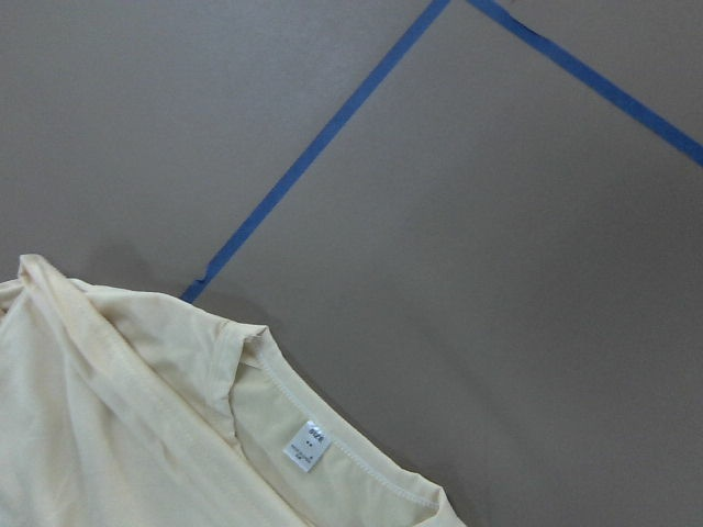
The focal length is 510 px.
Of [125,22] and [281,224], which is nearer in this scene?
[281,224]

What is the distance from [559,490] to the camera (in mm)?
290

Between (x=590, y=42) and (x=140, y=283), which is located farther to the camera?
(x=140, y=283)

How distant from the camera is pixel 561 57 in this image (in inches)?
12.48

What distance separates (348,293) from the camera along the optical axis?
0.330m

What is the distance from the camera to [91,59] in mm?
397

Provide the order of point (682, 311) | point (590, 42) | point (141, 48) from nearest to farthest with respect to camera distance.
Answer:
point (682, 311)
point (590, 42)
point (141, 48)

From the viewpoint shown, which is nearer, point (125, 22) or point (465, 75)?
point (465, 75)

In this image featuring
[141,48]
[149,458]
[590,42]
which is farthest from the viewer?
[141,48]

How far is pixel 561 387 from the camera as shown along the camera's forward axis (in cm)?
29.6

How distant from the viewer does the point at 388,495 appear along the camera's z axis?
0.306 metres

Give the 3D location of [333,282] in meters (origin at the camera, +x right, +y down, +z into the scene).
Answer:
(-0.013, 0.014, 0.333)

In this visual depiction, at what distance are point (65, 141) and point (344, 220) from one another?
234 mm

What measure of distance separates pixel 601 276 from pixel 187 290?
26.8 cm

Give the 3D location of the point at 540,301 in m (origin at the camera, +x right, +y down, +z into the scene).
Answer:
(0.113, 0.024, 0.304)

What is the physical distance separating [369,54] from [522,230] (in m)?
0.157

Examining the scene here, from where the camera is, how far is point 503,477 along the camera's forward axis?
11.71 inches

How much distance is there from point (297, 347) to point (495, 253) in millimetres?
141

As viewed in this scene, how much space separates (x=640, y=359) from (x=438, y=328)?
0.376 ft

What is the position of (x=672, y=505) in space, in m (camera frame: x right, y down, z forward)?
(0.175, 0.134, 0.277)

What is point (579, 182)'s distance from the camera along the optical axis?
1.006 ft

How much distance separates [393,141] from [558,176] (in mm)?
105

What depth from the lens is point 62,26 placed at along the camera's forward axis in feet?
1.338
